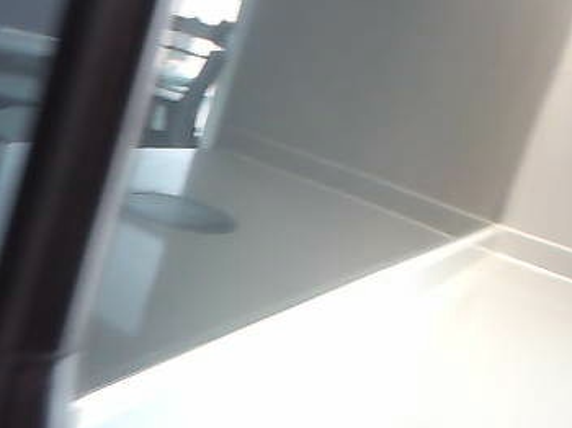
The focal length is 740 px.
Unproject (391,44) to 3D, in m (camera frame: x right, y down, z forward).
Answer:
(0.082, -0.132, 0.575)

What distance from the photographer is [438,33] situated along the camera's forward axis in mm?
671

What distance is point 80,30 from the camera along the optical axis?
165 millimetres

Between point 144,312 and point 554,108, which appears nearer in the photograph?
point 144,312

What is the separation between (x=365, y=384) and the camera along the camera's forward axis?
22.87 inches

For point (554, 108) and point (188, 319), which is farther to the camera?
point (554, 108)

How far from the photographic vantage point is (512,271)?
122.5 centimetres

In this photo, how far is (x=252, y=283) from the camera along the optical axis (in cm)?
49.0

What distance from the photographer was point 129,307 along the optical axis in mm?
370

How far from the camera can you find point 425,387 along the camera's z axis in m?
0.607

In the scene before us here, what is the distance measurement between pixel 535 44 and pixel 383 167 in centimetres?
52.8

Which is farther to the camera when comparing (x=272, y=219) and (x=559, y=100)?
(x=559, y=100)

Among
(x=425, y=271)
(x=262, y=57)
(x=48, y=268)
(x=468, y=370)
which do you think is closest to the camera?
(x=48, y=268)

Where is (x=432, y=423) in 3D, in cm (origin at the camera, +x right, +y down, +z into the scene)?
(10.6, 15.3, 54.0)

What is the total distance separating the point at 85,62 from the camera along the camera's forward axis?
16.5cm

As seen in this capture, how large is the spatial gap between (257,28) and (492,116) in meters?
0.670

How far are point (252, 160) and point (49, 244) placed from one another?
0.268m

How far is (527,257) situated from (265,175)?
0.998m

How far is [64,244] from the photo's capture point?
0.558ft

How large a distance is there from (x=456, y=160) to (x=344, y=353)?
0.363 meters

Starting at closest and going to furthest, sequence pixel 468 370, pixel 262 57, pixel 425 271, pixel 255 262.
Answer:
pixel 262 57
pixel 255 262
pixel 468 370
pixel 425 271

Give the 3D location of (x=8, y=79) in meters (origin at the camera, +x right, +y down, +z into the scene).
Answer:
(-0.091, -0.045, 0.247)

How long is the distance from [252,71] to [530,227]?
1.066 meters
